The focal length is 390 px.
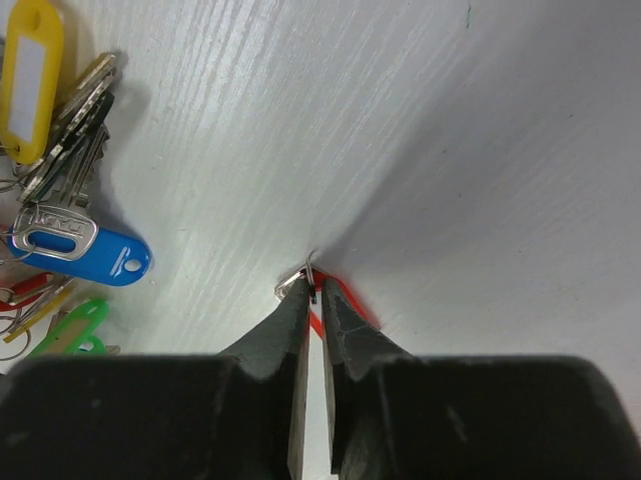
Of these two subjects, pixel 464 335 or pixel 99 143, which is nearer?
pixel 99 143

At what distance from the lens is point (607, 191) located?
11.4cm

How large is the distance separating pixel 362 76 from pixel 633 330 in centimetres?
13.5

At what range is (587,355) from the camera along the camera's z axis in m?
0.153

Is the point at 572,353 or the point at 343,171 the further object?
the point at 572,353

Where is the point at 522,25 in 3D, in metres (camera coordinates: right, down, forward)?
(0.049, -0.053, 0.094)

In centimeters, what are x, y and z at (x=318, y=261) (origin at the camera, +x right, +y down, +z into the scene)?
(0.0, 0.8, 14.9)

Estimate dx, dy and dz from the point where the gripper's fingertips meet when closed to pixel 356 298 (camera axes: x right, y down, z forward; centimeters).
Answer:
(1.6, 0.6, 0.7)

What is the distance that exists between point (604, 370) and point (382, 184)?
4.83 inches

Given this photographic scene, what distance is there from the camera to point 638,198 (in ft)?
0.374

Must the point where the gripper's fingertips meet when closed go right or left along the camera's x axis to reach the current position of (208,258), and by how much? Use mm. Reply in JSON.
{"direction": "left", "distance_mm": 43}

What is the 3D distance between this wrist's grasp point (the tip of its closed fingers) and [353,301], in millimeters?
18

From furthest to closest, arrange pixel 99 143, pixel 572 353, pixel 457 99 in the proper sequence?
pixel 572 353 → pixel 99 143 → pixel 457 99

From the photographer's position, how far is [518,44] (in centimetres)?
9.7

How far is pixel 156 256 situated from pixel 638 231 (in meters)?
0.172

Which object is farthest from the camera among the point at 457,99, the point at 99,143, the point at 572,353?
the point at 572,353

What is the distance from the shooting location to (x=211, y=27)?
0.350 feet

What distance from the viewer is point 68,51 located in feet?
0.384

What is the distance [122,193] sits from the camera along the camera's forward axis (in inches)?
5.75

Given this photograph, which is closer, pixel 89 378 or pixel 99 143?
pixel 89 378

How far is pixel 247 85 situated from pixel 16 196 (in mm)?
90

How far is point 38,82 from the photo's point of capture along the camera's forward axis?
4.49 inches

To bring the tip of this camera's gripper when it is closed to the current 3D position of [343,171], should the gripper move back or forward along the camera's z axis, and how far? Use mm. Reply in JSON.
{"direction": "back", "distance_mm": 24}

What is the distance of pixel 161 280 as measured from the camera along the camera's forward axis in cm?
17.0

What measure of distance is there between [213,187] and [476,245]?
0.305 feet

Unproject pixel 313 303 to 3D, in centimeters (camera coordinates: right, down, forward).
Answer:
(-0.3, 2.5, 15.8)

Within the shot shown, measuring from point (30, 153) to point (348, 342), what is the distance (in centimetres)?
11.3
